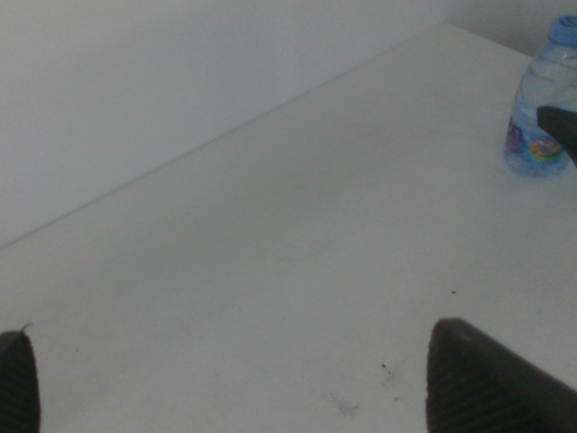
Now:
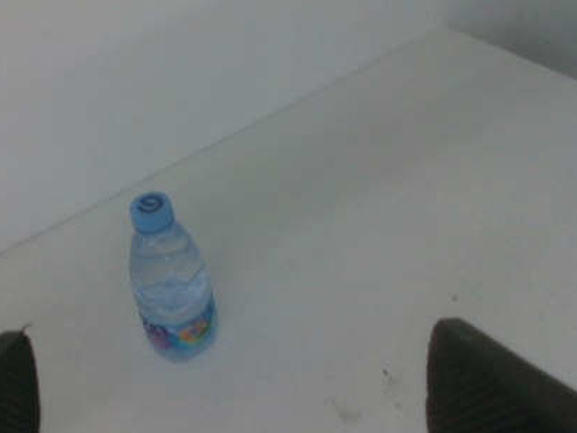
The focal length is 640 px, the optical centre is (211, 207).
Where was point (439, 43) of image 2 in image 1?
[438, 37]
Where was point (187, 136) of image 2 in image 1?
[186, 131]
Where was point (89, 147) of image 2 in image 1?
[88, 142]
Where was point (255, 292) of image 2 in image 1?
[254, 286]
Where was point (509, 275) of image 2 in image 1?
[509, 269]
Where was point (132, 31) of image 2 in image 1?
[131, 25]
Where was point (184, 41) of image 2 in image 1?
[184, 35]
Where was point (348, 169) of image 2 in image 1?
[348, 163]
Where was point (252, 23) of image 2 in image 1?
[252, 17]
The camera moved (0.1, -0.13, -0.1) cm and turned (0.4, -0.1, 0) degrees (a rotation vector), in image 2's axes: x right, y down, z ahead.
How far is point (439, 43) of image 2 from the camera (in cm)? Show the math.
In image 1: (438, 37)
Lens distortion: small
Without the rotation = (438, 37) rotated by (-0.4, 0.1, 0) degrees = (439, 42)
Disparity in y = 42 - 43 = -1 px, too small to triangulate
Depth ≈ 86.1 cm
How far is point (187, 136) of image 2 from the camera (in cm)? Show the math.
In image 1: (186, 131)
Lens distortion: small
Without the rotation = (186, 131) rotated by (-0.4, 0.1, 0) degrees = (187, 136)
Disparity in x = 187 - 187 = 0 px, too small to triangulate
Depth ≈ 76.5 cm
